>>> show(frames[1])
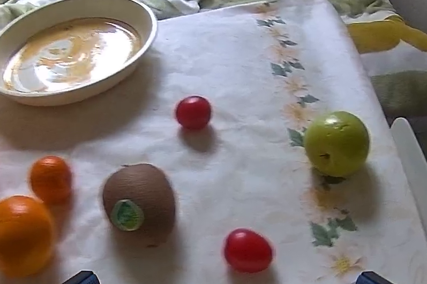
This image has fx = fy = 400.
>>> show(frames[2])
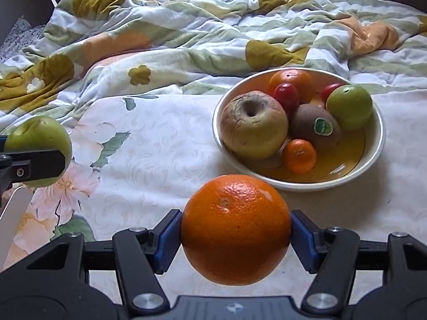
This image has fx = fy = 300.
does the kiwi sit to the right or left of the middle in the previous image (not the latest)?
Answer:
left
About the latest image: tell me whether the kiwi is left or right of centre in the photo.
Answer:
right
